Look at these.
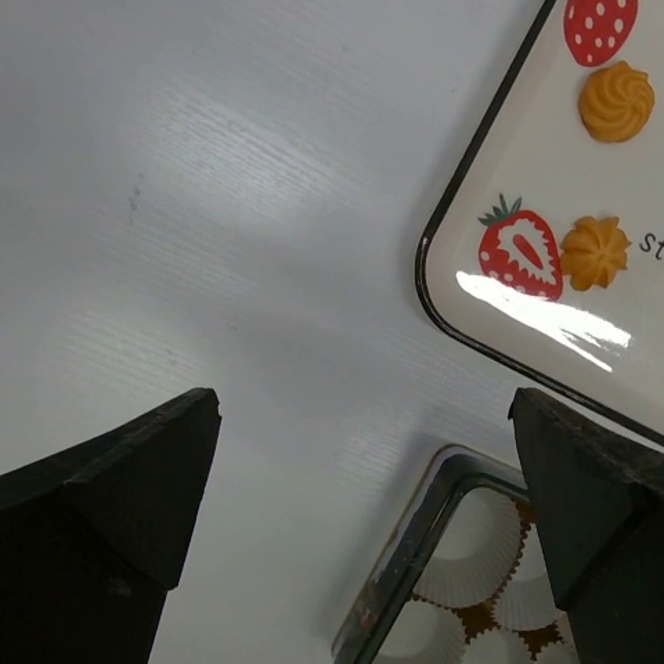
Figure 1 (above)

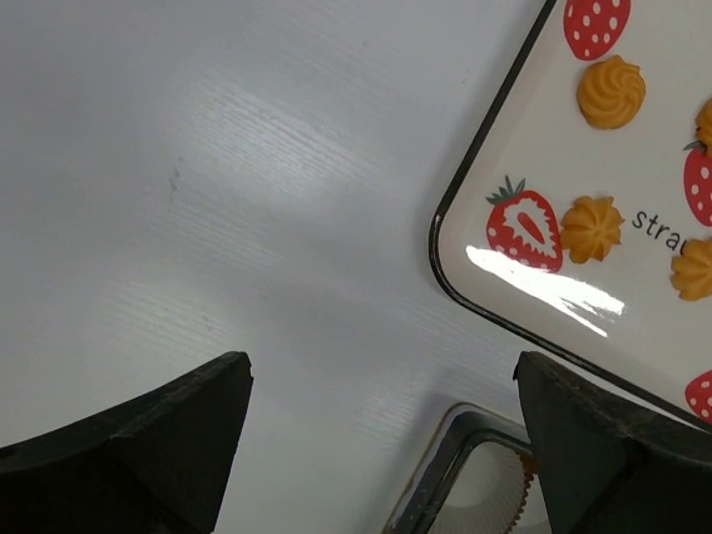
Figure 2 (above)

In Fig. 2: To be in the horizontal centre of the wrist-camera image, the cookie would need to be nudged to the left.
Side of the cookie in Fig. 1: right.
